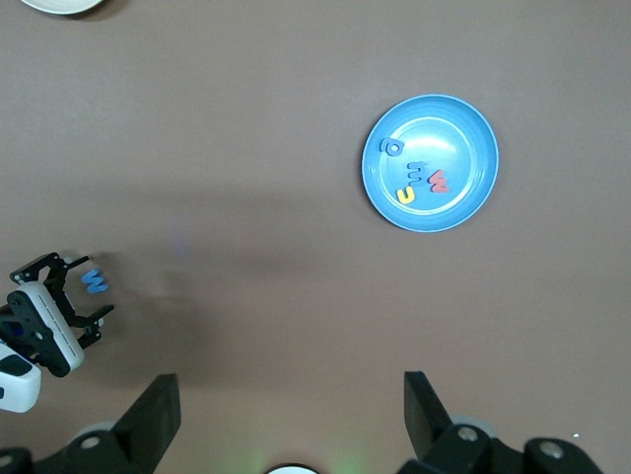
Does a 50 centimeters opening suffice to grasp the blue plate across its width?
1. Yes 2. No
1
